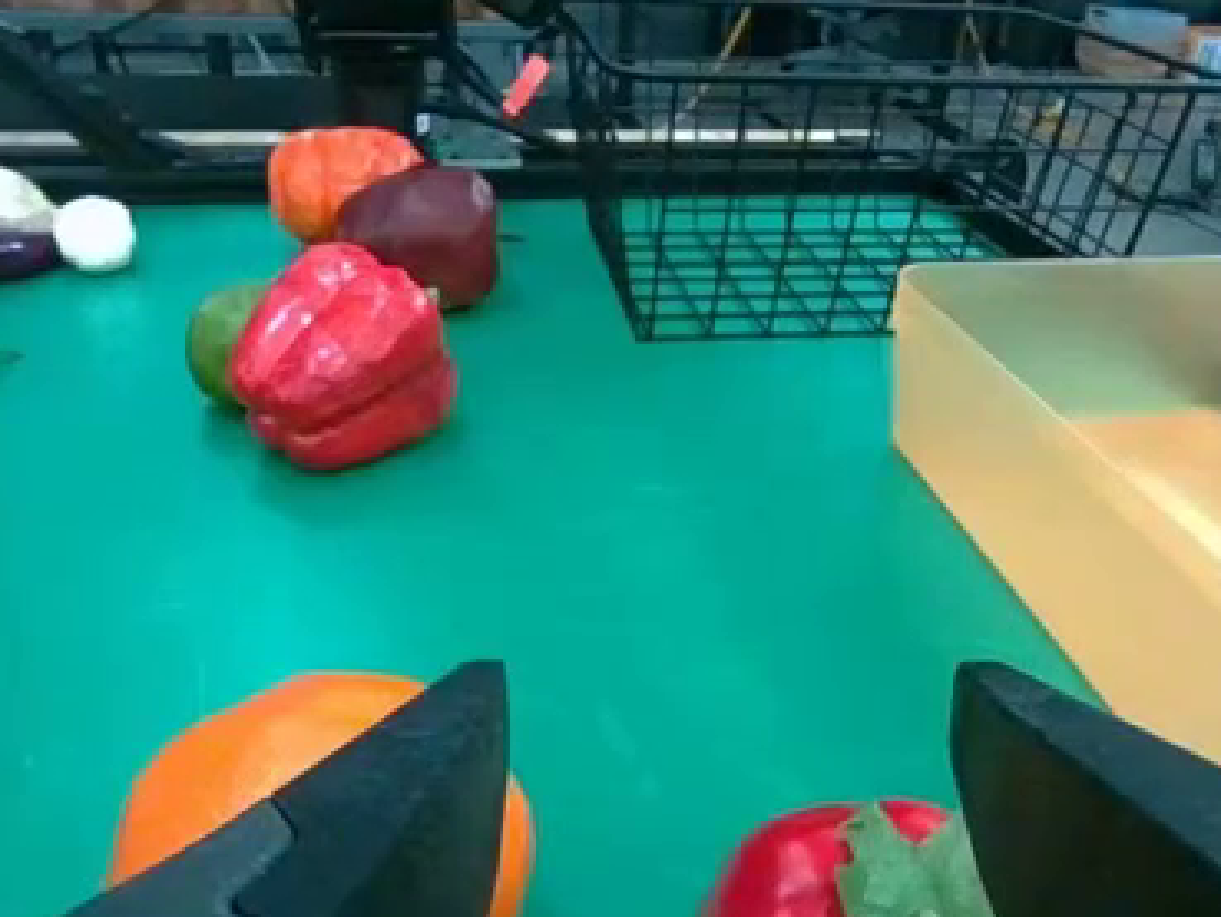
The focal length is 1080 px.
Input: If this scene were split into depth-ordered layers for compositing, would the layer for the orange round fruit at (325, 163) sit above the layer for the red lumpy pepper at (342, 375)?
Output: No
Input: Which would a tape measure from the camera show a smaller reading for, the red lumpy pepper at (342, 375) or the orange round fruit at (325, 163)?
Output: The red lumpy pepper
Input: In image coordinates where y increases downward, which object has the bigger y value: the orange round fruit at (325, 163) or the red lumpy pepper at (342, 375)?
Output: The red lumpy pepper
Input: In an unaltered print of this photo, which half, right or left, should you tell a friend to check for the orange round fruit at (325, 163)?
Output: Left
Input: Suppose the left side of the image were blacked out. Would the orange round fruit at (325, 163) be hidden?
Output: Yes
